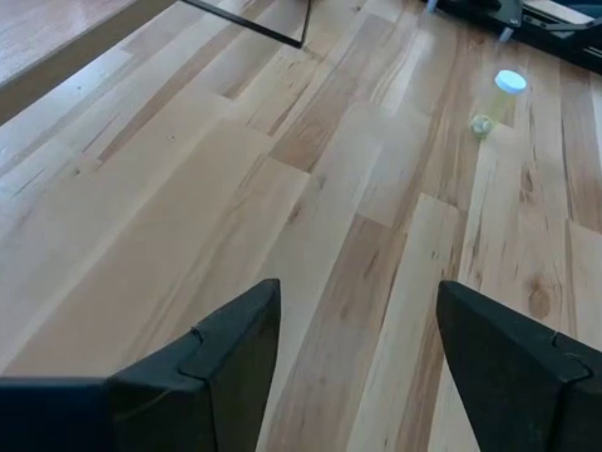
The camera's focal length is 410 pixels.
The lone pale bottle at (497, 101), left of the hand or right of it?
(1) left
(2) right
(2) right

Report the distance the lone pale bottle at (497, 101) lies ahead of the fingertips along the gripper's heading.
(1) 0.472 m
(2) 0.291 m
(2) 0.291 m

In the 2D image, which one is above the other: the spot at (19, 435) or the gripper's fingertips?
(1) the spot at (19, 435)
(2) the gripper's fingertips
(2) the gripper's fingertips

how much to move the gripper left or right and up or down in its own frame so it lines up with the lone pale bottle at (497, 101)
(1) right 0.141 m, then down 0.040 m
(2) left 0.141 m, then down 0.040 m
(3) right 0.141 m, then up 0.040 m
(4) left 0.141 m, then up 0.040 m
(3) right 0.141 m, then up 0.040 m

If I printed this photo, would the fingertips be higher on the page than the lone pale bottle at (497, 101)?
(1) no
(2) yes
(1) no

